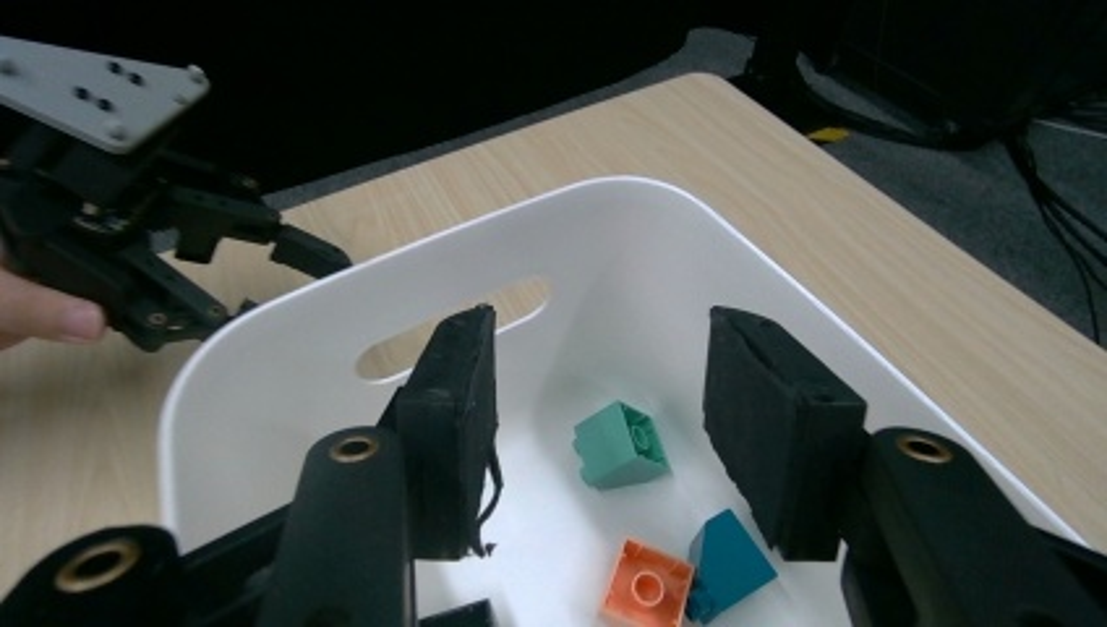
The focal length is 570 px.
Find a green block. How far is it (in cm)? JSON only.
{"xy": [622, 442], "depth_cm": 26.5}
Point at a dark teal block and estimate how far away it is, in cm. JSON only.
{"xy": [724, 560], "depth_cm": 23.1}
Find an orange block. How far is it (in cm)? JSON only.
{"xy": [646, 583], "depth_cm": 23.6}
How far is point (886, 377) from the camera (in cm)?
15.7
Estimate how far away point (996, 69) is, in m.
1.316
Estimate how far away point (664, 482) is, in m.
0.286
